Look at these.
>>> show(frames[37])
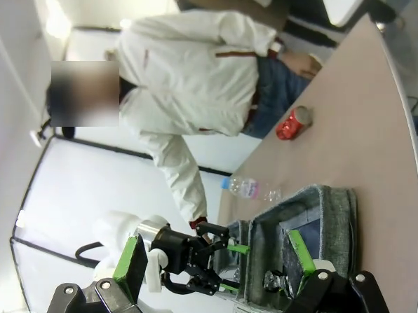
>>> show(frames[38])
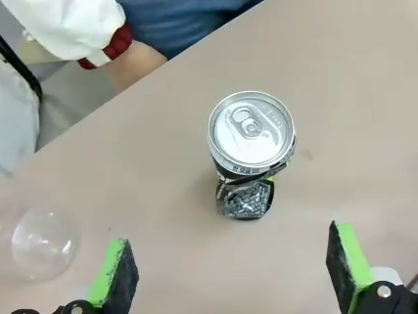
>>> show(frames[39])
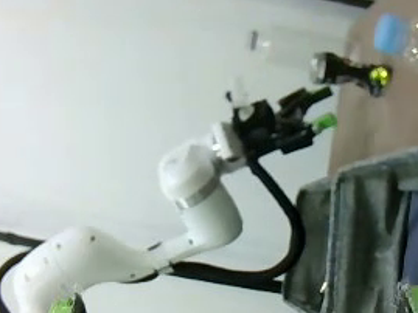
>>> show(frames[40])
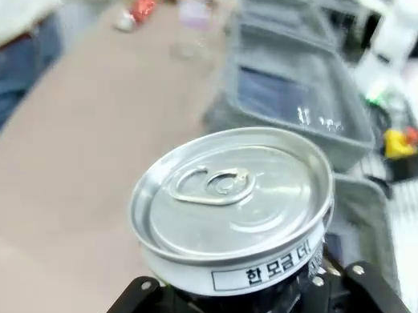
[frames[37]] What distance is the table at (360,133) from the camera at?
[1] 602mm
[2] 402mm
[2] 402mm
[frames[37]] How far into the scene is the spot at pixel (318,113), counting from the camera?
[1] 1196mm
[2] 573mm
[2] 573mm
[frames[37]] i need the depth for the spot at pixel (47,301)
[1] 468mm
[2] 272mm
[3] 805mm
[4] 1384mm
[4] 1384mm
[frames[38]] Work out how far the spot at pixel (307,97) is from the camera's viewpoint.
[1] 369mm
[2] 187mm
[1] 369mm
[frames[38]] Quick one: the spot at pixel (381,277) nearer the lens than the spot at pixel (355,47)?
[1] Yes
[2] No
[1] Yes
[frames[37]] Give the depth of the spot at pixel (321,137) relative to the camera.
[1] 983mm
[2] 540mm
[2] 540mm
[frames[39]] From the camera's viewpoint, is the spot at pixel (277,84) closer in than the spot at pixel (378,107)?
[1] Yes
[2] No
[2] No
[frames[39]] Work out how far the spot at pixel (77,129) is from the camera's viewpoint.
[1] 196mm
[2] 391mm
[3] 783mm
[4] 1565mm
[4] 1565mm
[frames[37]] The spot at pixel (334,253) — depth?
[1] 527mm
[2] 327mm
[2] 327mm
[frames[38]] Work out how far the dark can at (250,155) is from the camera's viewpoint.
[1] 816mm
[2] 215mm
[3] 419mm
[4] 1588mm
[2] 215mm
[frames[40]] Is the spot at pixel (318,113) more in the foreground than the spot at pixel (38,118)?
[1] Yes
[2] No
[2] No
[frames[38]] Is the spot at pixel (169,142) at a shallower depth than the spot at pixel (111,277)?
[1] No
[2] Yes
[1] No
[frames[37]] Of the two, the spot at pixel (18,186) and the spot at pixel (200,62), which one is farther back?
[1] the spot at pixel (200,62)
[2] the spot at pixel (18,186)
[2] the spot at pixel (18,186)
